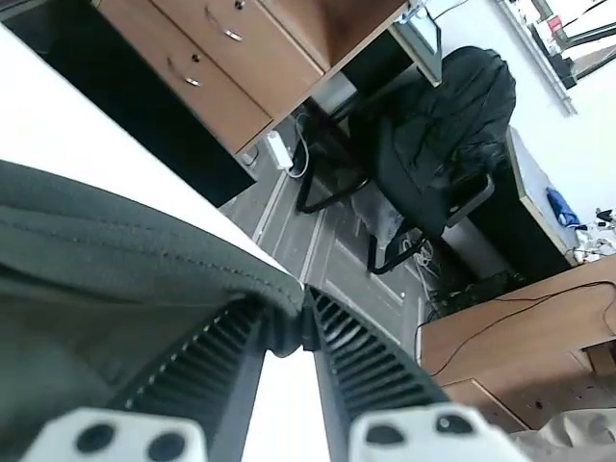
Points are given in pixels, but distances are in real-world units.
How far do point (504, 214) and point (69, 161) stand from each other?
7.487 feet

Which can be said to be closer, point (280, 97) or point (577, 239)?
point (280, 97)

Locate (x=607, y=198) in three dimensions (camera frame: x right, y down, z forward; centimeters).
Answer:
(163.6, -13.7, 234.8)

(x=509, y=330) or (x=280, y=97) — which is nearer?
(x=280, y=97)

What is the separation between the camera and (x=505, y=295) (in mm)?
2073

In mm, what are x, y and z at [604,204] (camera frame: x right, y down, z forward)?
(1632, -107, 2366)

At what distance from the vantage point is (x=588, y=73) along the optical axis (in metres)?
2.102

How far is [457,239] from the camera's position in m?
2.712

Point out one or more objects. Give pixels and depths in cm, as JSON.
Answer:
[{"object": "chair", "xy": [433, 144], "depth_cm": 207.3}]

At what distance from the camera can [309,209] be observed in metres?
1.990

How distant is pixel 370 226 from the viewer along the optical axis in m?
2.330

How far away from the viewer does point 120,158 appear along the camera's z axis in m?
0.391

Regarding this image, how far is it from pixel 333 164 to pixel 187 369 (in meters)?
2.297

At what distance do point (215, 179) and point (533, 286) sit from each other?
1.571m

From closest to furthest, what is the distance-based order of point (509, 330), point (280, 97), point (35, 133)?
point (35, 133)
point (280, 97)
point (509, 330)

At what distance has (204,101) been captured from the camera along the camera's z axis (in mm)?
1472

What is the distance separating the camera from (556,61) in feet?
6.958

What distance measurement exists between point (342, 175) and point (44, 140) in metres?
2.074
